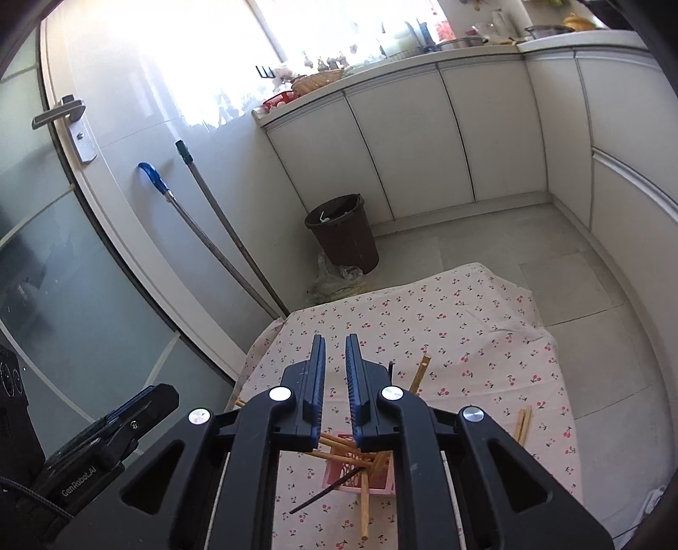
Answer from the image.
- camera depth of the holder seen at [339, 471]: 24.7 cm
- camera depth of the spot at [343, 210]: 116.0 cm
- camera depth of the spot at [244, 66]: 93.0 cm
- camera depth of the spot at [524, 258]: 79.1 cm
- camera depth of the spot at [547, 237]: 80.0 cm
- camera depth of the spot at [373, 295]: 58.7 cm
